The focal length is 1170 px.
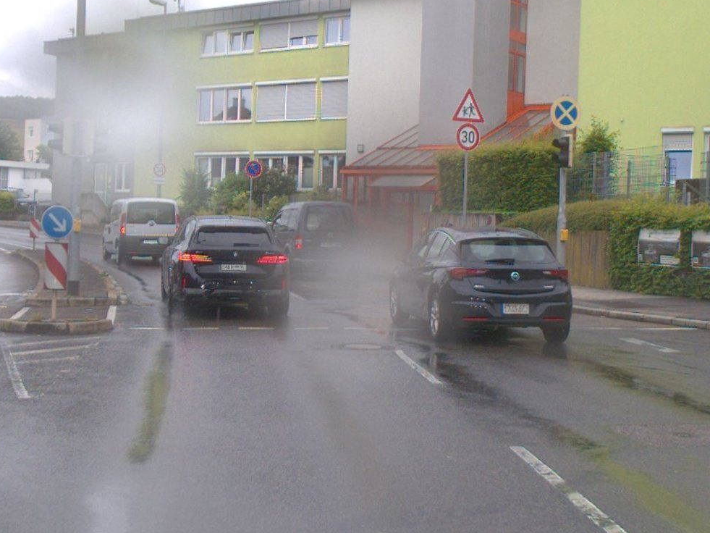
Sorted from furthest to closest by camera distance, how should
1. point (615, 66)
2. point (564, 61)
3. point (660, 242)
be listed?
point (564, 61), point (615, 66), point (660, 242)

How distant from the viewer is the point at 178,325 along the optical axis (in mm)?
16806

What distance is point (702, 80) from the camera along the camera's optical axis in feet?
125

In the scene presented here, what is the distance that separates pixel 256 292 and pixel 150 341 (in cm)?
327

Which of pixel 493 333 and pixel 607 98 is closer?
pixel 493 333

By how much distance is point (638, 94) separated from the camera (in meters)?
39.5

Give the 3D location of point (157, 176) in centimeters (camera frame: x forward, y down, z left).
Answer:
(5252, -389, 895)

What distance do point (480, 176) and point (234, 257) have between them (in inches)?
653

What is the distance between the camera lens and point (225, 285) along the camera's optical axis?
1712 centimetres

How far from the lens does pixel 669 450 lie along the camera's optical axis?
835cm

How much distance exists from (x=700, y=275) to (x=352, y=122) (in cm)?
2896

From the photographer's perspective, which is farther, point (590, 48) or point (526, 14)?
point (526, 14)

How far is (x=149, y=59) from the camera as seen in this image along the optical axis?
6115 centimetres

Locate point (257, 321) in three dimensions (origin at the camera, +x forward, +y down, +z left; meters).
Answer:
(17.33, 0.78, 1.46)

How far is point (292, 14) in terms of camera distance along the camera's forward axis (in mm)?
54916

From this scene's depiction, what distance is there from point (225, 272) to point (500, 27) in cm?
2796

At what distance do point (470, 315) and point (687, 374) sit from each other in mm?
2908

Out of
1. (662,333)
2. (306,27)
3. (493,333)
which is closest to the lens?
(493,333)

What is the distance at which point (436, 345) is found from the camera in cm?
1466

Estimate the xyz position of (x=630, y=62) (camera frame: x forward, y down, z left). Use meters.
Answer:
(39.63, -6.57, -9.30)

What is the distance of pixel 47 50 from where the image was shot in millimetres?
69379

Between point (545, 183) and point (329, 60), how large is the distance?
25.7 meters

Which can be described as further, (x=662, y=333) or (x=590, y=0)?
(x=590, y=0)
